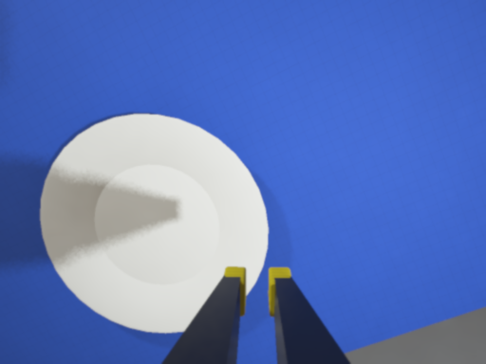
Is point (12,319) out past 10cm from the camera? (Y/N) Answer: Y.
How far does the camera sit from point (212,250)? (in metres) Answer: 0.315m.
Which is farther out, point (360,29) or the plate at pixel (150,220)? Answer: The plate at pixel (150,220).
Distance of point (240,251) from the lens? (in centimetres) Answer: 30.4cm.
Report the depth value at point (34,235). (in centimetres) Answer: 33.0cm.
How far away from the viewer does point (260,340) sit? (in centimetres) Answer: 33.9cm.
